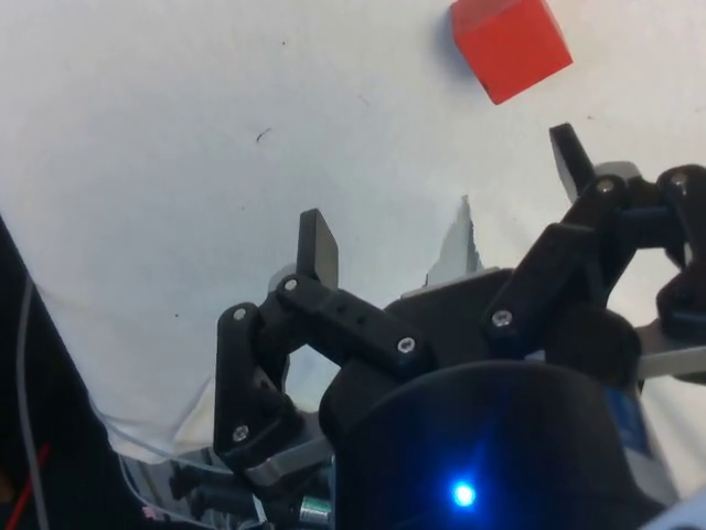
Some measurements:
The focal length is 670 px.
When the cube at (510, 44) and point (206, 152) are compared by distance to the camera, the closer is the cube at (510, 44).
The estimated distance from point (1, 391) to point (122, 67) is 702 millimetres.
Point (122, 67) appears at a camera distance of 454 millimetres.
The vector from point (267, 198) to the cube at (510, 44) has a length of 221 millimetres.
distance from point (76, 402) to point (206, 152) is roughly 663 millimetres
Looking through the camera, point (514, 92) is about 390 millimetres away.
